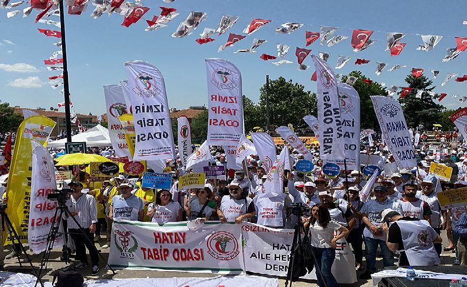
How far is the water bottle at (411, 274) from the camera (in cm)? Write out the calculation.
Edges: (411, 266), (411, 280)
Physical size ≈ 12.7 cm
Apparent size = 280 − 266 = 14 px
Focal length ≈ 370 px
Distance from the camera = focal length × physical size ÷ apparent size = 370 × 12.7 ÷ 14 = 335.6 cm
